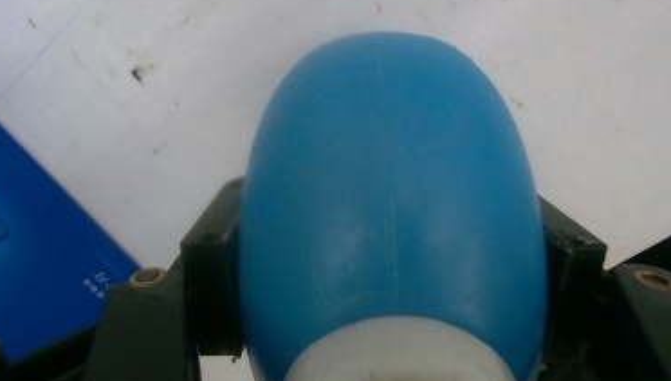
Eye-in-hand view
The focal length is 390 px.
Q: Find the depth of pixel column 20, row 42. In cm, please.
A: 20.5 cm
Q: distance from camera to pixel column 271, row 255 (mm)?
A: 70 mm
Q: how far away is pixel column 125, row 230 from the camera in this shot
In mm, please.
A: 241 mm
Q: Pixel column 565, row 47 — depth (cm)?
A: 19.6 cm
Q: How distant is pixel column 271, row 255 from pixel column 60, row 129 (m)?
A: 0.214 m
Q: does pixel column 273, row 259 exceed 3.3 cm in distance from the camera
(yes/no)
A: yes
